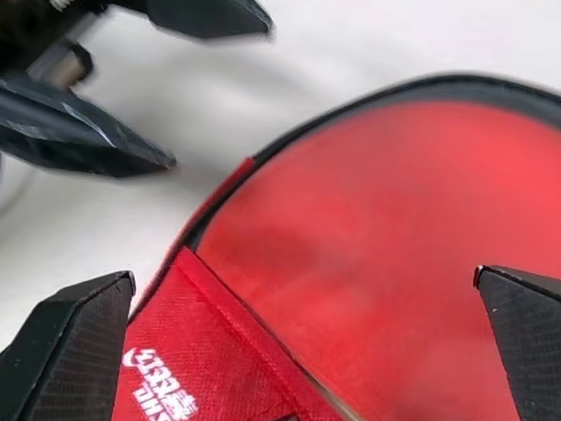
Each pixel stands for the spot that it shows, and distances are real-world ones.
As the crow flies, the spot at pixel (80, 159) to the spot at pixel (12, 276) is 14 centimetres.
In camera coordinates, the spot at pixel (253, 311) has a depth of 19 centimetres.
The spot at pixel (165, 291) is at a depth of 20 centimetres.
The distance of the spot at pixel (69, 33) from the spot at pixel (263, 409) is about 15 centimetres.
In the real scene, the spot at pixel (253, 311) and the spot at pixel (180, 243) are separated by 5 centimetres, point to point.
